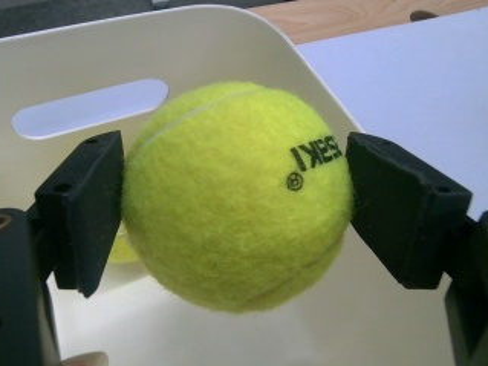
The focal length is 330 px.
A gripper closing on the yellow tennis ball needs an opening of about 7 centimetres.
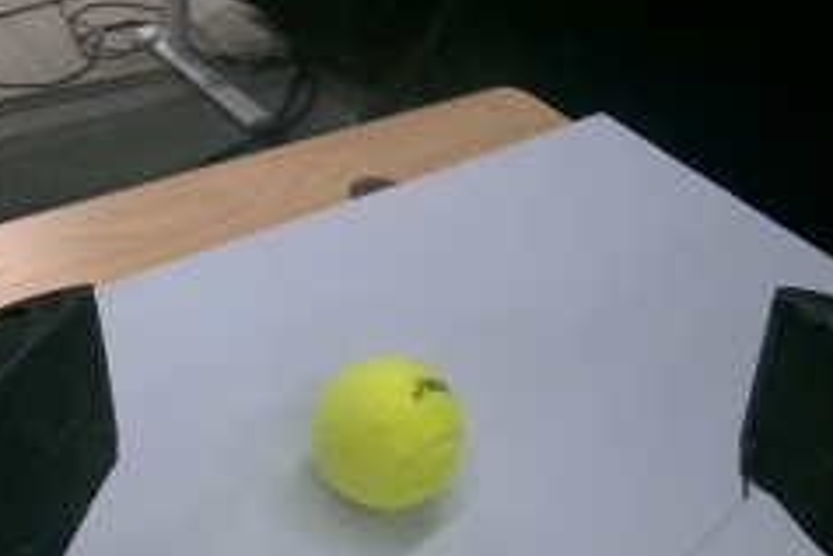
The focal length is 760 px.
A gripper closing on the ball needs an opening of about 6 centimetres.
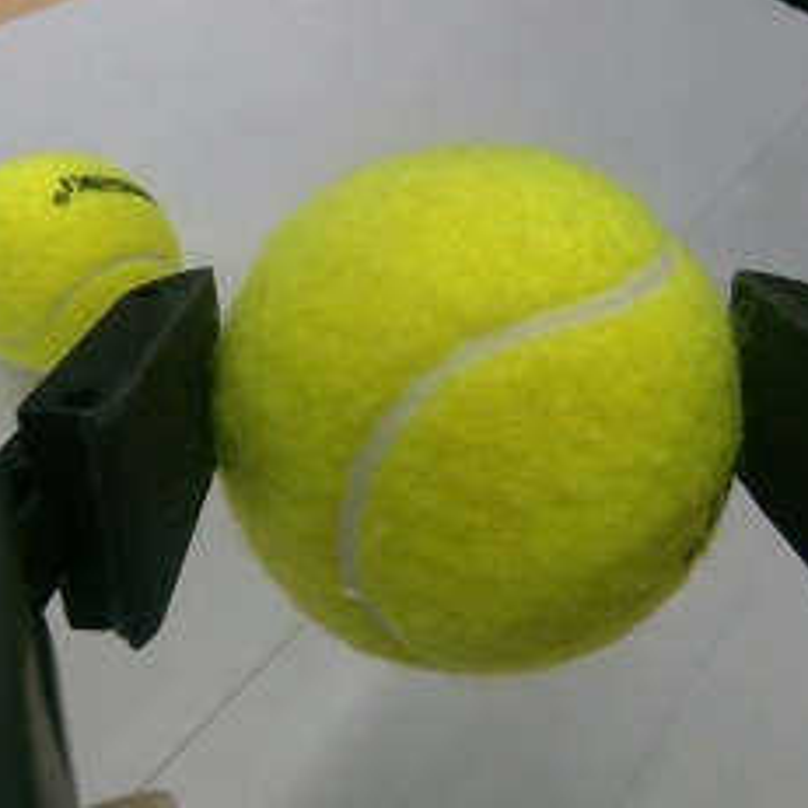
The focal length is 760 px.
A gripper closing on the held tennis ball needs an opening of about 6 centimetres.
